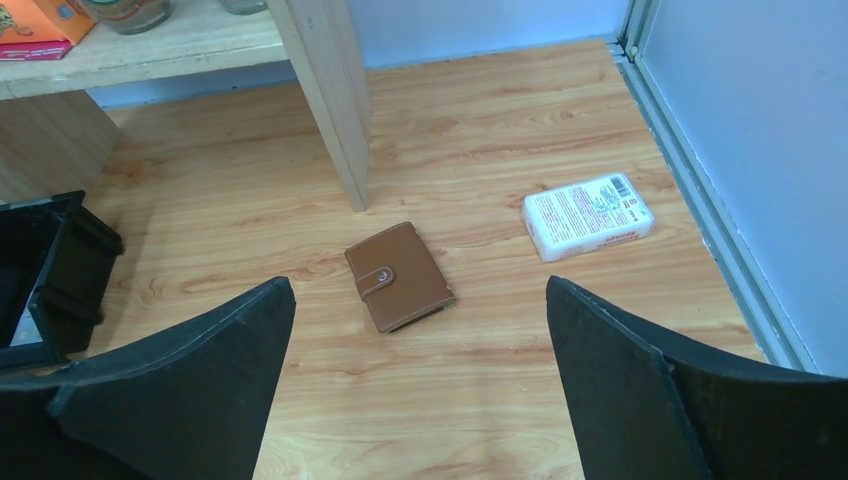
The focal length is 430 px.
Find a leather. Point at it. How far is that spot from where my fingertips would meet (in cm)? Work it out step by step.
Where the fingertips would meet: at (402, 289), depth ≈ 14.9 cm
Leather: at (398, 279), depth ≈ 42.0 cm
Ahead = object depth - fingertip depth = 42.0 - 14.9 = 27.1 cm
Right of the fingertips ≈ -1.5 cm
Down from the fingertips ≈ 2.3 cm
Distance = √(ahead² + right² + down²) = √(27.1² + (-1.5)² + 2.3²) = 27.2 cm
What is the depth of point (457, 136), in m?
0.546
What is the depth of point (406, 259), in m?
0.432
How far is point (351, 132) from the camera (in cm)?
45.5
